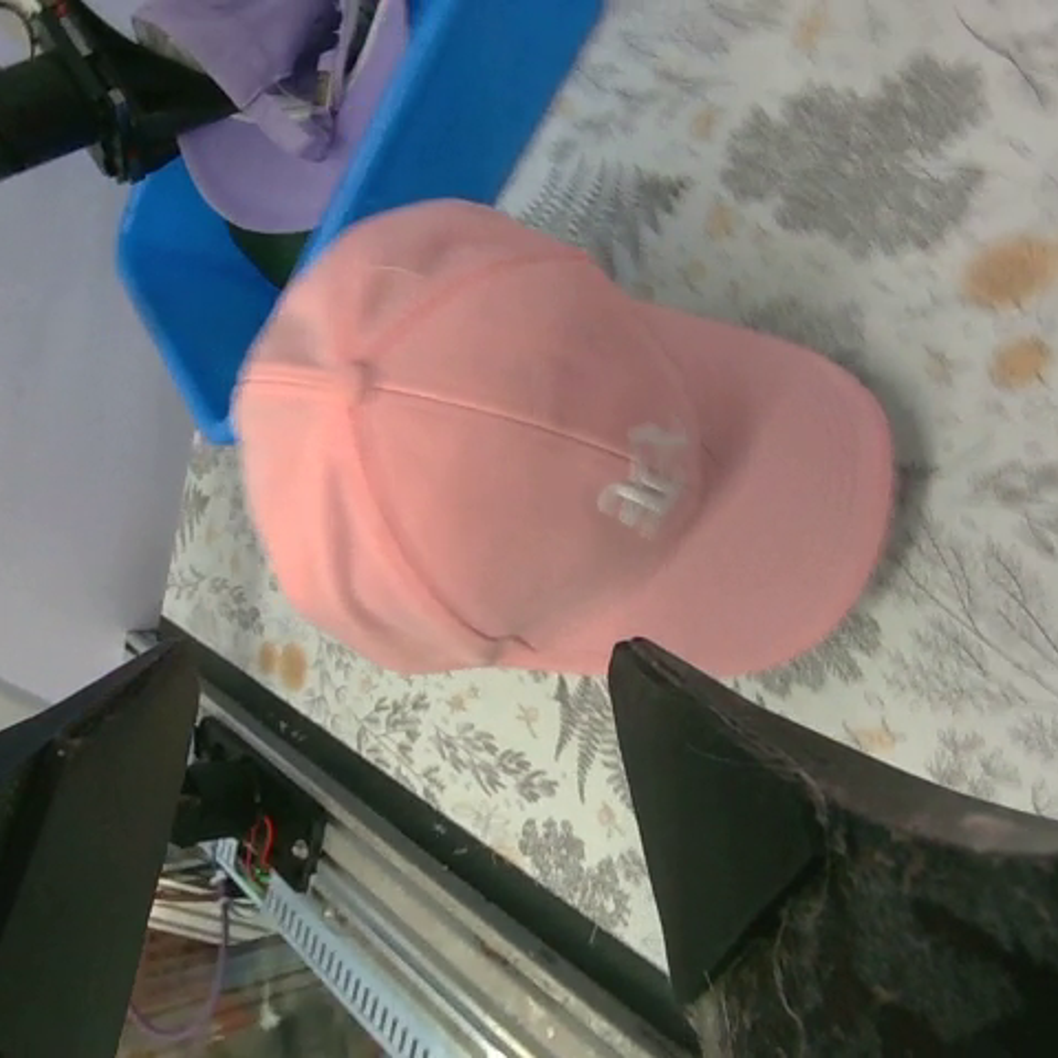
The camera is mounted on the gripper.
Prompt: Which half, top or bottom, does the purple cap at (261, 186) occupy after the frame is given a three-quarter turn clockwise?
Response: bottom

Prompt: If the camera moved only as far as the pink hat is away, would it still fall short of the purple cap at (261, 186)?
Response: yes

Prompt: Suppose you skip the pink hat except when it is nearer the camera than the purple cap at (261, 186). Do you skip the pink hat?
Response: no

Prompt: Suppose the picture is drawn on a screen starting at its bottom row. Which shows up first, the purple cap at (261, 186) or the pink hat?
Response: the pink hat

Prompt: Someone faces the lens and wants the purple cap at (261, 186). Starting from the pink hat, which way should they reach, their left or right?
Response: right

